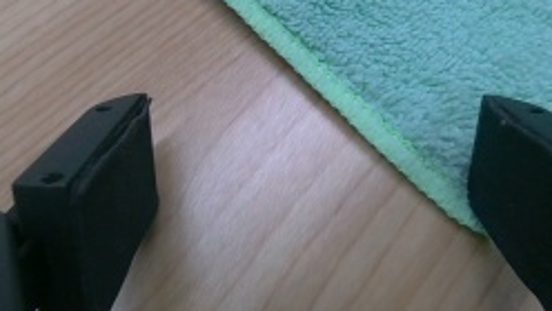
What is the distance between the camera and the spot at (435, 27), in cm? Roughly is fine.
12 cm
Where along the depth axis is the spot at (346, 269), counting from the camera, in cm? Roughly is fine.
10 cm
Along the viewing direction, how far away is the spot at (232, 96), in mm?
113 mm
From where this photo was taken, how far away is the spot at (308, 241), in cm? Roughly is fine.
10 cm
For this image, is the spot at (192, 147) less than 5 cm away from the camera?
No
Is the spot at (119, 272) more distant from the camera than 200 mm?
No
